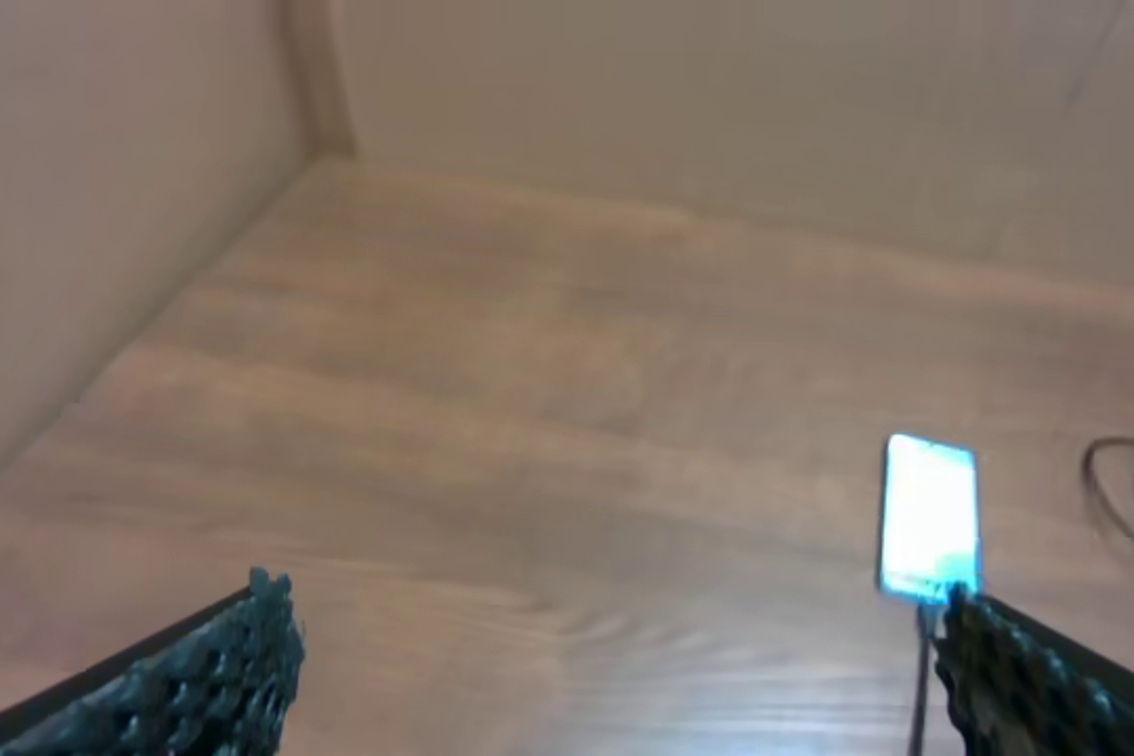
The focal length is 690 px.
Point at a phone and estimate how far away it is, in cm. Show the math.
Pixel: (929, 507)
Edges: (883, 519), (977, 519)
Span in pixels = 977 − 883 = 94 px
True span ≈ 8.1 cm
Distance = focal length × true span ÷ span in pixels = 690 × 8.1 ÷ 94 = 59.5 cm
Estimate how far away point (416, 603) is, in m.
0.490
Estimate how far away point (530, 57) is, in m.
0.763
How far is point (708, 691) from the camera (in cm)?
46.3
